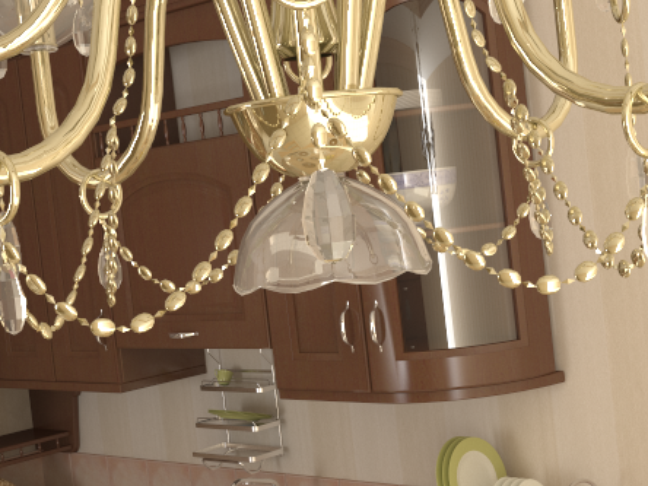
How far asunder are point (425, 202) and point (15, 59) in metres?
1.49

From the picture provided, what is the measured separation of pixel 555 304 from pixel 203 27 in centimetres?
106

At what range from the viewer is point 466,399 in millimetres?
2747

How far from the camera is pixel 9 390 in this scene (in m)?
4.25

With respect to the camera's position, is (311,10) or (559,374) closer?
(311,10)

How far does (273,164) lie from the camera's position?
25.0 inches

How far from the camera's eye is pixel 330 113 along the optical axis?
0.61 m

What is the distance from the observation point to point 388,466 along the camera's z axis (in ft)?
10.6

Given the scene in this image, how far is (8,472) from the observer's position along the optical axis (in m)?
4.22

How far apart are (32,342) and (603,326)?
1.75 m

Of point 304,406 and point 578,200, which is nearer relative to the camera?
point 578,200

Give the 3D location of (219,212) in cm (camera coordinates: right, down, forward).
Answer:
(-25, -7, 311)

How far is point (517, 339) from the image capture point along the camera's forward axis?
2767mm

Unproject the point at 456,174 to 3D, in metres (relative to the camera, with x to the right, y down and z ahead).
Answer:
(0.28, -0.14, 2.73)

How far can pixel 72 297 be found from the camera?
1.92 feet

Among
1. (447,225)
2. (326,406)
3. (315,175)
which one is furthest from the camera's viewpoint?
(326,406)

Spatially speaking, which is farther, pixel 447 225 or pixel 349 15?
pixel 447 225

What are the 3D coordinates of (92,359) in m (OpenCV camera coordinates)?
(-0.63, 0.32, 3.53)

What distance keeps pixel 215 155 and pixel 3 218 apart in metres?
2.59

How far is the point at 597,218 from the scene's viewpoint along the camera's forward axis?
8.94ft

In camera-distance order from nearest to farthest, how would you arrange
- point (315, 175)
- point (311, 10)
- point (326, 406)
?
point (315, 175) < point (311, 10) < point (326, 406)

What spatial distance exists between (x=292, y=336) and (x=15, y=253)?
8.09 ft

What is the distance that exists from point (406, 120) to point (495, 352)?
0.53m
